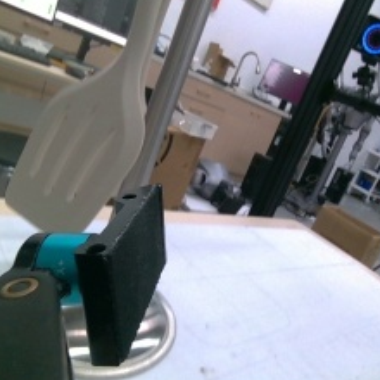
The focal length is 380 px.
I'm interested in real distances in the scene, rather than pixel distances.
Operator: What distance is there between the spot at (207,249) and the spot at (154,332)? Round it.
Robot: 0.2 meters.
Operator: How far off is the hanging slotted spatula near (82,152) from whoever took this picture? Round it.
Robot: 0.2 meters.
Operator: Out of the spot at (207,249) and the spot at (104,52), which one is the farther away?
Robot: The spot at (104,52).
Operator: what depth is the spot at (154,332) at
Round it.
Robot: 0.3 meters.
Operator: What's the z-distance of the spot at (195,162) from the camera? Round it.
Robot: 2.2 meters.
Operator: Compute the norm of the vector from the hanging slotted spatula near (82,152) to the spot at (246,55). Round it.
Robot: 3.6 meters.
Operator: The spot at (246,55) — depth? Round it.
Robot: 3.5 meters.
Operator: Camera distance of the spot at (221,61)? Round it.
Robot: 3.4 meters.
